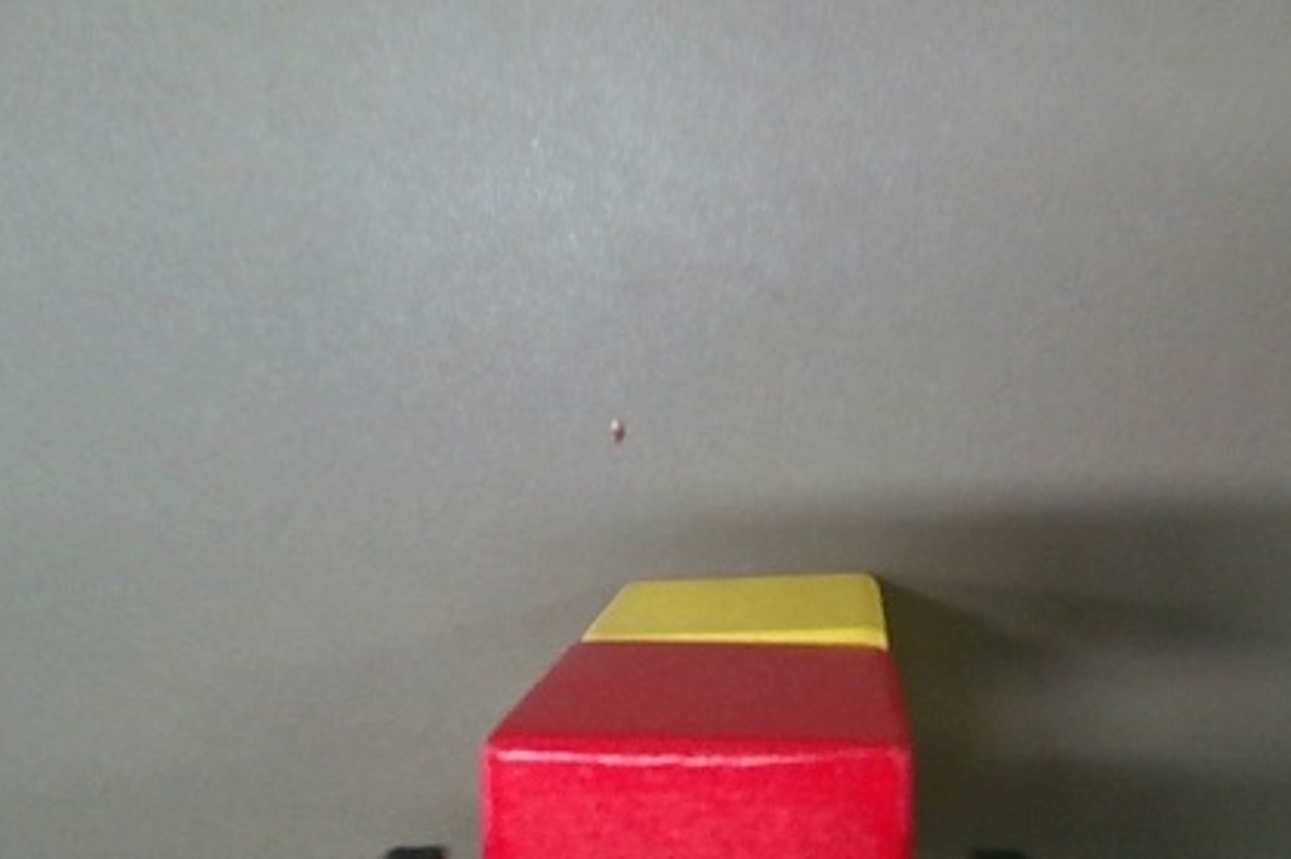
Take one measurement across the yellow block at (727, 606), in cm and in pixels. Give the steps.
True size ≈ 4.9 cm
Edges: (610, 603), (885, 612)
Size in pixels = √((885 - 610)² + (612 - 603)²) = 275 px
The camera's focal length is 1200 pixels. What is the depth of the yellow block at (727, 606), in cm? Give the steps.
Depth = focal length · true size / size in pixels = 1200 · 4.9 / 275 = 21.4 cm
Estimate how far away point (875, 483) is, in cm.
22.8
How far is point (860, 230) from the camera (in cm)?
22.3
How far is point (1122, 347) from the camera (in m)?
0.223
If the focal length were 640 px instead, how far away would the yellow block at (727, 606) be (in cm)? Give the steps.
Depth = focal length · true size / size in pixels = 640 · 4.9 / 275 = 11.4 cm
